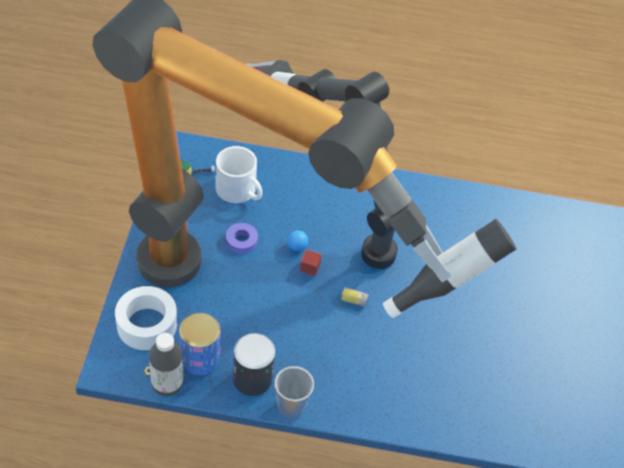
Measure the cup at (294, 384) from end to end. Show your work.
Physical span ≈ 9.4 cm
Edges: (294, 367), (294, 417)
Span in the image = 417 − 367 = 50 px
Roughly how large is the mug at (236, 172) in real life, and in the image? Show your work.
Physical span ≈ 11.7 cm
Edges: (232, 148), (241, 201)
Span in the image = √((241 − 232)² + (201 − 148)²) = 54 px
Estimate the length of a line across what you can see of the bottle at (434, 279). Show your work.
Physical span ≈ 23.5 cm
Edges: (387, 311), (507, 232)
Span in the image = √((507 − 387)² + (311 − 232)²) = 144 px
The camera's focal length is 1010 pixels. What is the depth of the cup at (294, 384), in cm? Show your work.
Distance from the camera = focal length × physical span ÷ span in the image = 1010 × 9.4 ÷ 50 = 189.9 cm
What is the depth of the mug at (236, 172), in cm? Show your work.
Distance from the camera = focal length × physical span ÷ span in the image = 1010 × 11.7 ÷ 54 = 218.8 cm
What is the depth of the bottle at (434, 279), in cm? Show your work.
Distance from the camera = focal length × physical span ÷ span in the image = 1010 × 23.5 ÷ 144 = 164.8 cm
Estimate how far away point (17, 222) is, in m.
3.199
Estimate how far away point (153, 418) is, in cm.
282.2
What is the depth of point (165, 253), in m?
1.983
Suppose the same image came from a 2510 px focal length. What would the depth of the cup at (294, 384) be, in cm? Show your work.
Distance from the camera = focal length × physical span ÷ span in the image = 2510 × 9.4 ÷ 50 = 471.9 cm
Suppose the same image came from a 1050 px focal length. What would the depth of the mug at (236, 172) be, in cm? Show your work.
Distance from the camera = focal length × physical span ÷ span in the image = 1050 × 11.7 ÷ 54 = 227.5 cm
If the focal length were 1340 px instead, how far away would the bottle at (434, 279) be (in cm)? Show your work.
Distance from the camera = focal length × physical span ÷ span in the image = 1340 × 23.5 ÷ 144 = 218.7 cm
